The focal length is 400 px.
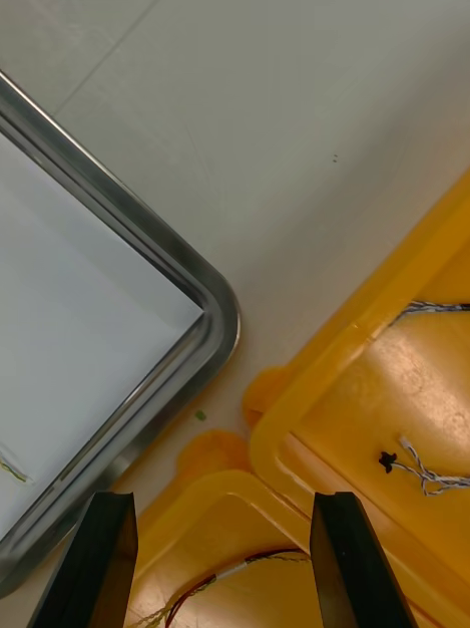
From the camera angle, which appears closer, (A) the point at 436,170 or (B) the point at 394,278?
(B) the point at 394,278

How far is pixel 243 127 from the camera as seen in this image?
24.6 centimetres

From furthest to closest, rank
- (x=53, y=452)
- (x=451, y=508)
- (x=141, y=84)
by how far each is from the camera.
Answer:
(x=451, y=508), (x=53, y=452), (x=141, y=84)

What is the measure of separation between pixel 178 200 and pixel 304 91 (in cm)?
10.5

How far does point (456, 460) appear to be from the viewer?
11.88 inches

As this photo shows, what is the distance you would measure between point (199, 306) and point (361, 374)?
0.405ft

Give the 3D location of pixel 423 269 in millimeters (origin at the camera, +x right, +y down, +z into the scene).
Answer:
(97, -23, 204)

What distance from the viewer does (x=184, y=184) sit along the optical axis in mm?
245

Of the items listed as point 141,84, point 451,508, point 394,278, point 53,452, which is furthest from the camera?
point 451,508

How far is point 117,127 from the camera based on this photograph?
23.4 centimetres

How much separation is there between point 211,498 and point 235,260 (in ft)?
0.463

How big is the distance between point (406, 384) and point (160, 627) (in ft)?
0.822

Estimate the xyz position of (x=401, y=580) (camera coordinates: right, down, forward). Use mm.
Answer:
(98, 157, 234)

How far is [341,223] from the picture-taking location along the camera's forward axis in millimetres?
264

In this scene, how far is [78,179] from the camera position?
0.731 feet

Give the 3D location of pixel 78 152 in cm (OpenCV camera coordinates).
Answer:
(-8.1, -8.4, 20.2)

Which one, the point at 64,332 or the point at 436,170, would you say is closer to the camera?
the point at 64,332

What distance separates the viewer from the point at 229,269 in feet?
0.845

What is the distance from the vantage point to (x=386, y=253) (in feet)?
0.892

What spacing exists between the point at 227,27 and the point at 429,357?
0.834 feet

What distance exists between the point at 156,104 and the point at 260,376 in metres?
0.184

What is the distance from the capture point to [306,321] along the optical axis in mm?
271

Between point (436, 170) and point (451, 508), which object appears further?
point (451, 508)
